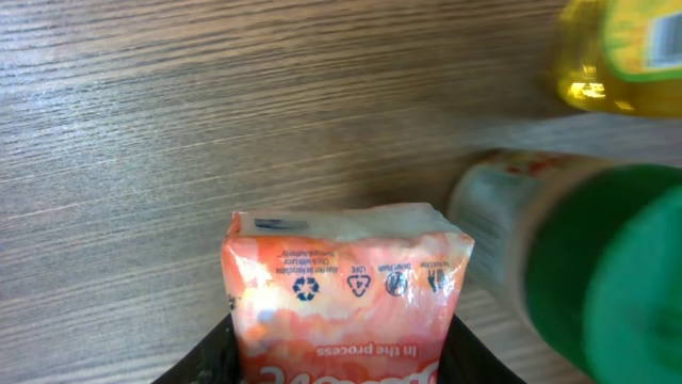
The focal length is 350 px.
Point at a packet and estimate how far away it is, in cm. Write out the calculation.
Position in the image: (344, 277)
Opposite edges: (228, 293), (458, 293)
Span in the image = 458 - 228 = 230 px
True span: about 4.4 cm
Distance from the camera = focal length * true span / span in the image = 350 * 4.4 / 230 = 6.7 cm
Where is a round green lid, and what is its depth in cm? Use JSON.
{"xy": [604, 257], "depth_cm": 8.4}
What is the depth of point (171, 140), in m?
0.14
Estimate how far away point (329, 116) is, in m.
0.15
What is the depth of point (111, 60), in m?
0.14
